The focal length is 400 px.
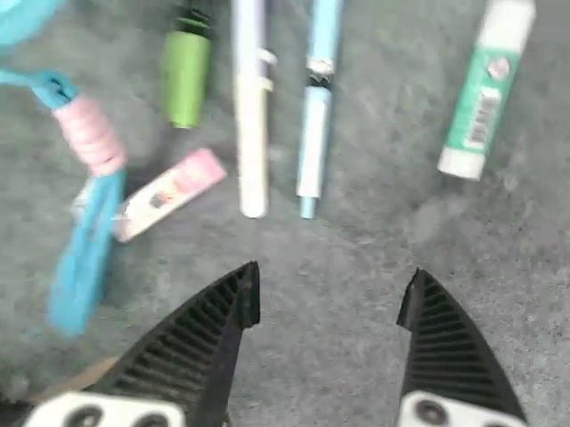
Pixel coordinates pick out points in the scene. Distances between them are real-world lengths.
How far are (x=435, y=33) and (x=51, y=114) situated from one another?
0.188 m

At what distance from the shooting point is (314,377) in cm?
23.7

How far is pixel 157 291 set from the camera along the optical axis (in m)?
0.216

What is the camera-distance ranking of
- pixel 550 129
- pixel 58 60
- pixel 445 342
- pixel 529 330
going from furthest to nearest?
pixel 529 330, pixel 550 129, pixel 58 60, pixel 445 342

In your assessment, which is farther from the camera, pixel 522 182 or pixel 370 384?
pixel 370 384

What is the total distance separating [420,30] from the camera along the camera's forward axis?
195 mm

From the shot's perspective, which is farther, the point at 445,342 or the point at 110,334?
the point at 110,334

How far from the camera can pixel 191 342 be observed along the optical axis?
0.096m

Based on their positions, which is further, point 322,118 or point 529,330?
point 529,330

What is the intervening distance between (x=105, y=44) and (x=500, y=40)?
0.592ft

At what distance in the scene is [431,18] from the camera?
0.194 m

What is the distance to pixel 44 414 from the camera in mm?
69

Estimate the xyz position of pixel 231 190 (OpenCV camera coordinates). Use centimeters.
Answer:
(-3.2, -1.2, 20.5)

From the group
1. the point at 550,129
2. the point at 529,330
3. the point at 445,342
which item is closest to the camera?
the point at 445,342

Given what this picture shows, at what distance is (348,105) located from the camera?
200 mm

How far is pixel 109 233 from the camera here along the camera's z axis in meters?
0.192

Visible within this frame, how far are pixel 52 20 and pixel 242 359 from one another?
195mm

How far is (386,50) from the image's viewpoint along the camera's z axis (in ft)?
0.641

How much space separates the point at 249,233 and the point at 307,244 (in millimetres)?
32

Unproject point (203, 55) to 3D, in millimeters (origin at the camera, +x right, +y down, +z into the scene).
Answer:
(-41, -72, 183)

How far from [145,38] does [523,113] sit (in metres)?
0.190

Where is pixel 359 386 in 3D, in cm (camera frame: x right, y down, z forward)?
(3.9, 10.3, 24.0)

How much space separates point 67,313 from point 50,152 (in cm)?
8.1
